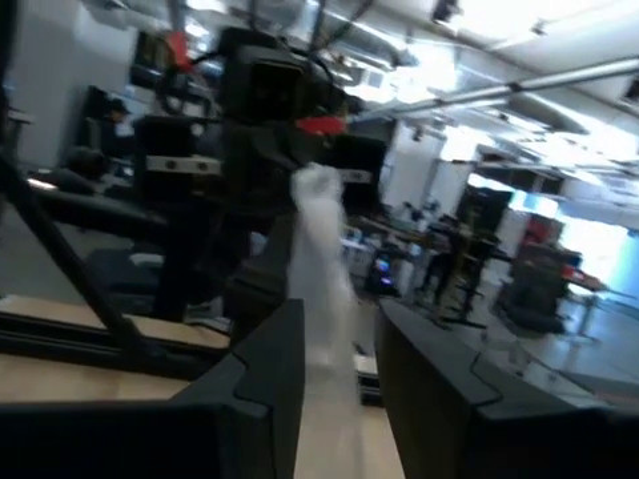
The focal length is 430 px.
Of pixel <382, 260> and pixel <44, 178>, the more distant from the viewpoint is pixel <382, 260>.
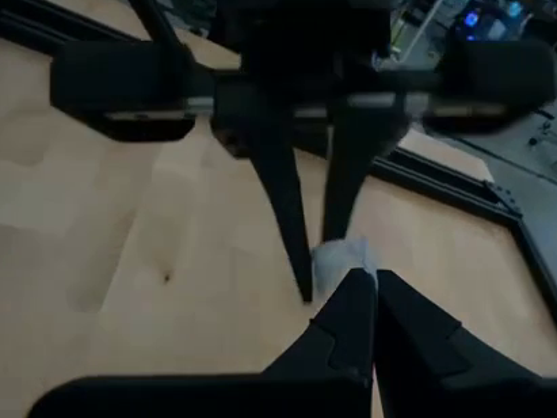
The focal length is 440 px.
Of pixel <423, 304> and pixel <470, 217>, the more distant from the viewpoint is pixel <470, 217>.
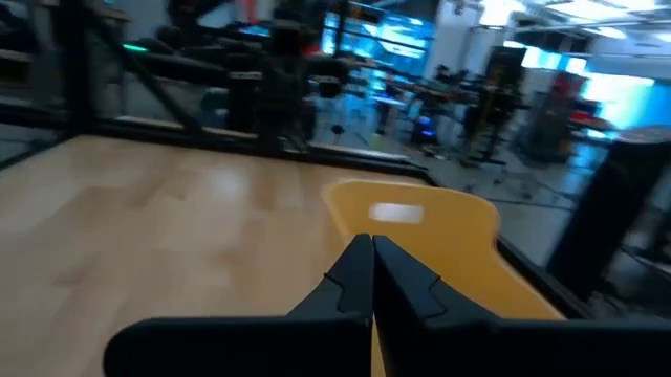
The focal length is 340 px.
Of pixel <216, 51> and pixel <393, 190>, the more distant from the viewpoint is pixel <216, 51>.
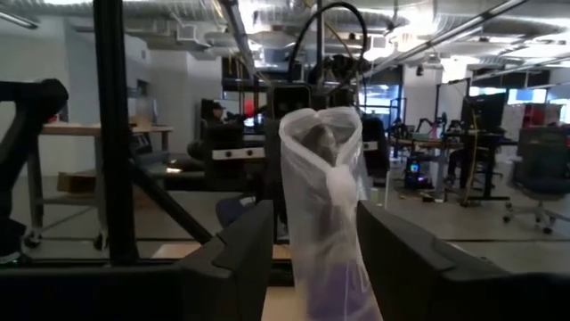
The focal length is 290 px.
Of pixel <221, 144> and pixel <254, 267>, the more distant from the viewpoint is pixel <221, 144>.
